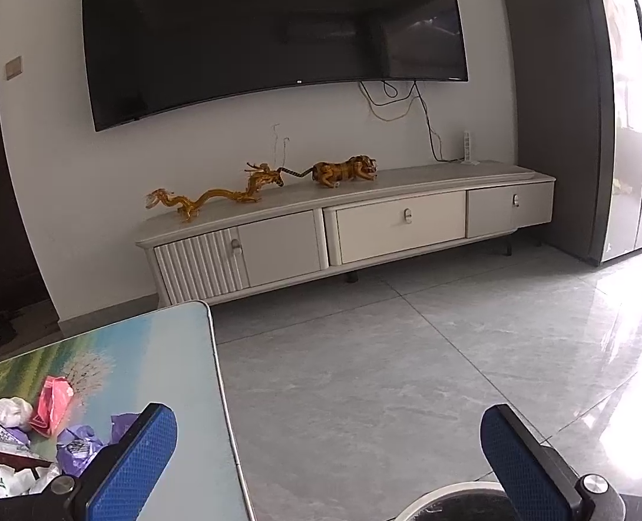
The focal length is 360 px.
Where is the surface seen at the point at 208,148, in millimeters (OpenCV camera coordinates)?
(-431, -440, 1306)

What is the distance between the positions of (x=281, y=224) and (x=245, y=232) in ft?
0.40

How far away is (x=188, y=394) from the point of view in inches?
12.85

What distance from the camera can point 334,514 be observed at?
0.59 m

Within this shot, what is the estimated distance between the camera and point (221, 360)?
1.11 meters

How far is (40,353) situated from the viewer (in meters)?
0.42

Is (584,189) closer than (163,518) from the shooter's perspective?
No

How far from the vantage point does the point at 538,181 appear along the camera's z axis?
4.797 feet

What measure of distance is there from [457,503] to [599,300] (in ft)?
4.10

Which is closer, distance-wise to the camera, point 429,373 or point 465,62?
point 429,373

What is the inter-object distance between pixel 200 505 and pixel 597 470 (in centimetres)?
84.6

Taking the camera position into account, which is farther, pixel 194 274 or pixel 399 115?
pixel 399 115

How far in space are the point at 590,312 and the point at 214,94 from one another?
1.62 m

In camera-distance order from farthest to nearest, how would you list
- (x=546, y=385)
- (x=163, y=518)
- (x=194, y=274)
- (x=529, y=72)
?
(x=529, y=72) → (x=194, y=274) → (x=546, y=385) → (x=163, y=518)

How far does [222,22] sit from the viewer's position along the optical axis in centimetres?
110.0

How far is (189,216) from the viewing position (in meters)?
1.20

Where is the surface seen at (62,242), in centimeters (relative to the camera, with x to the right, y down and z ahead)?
(-109.1, -11.0, 125.4)

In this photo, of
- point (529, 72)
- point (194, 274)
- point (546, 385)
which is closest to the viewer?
point (546, 385)

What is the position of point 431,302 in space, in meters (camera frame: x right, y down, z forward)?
(0.408, 0.152, 1.294)

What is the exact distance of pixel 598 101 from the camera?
1.13 meters

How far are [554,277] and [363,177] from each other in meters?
0.94

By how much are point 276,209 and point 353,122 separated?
0.57 metres

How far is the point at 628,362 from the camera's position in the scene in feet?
2.69
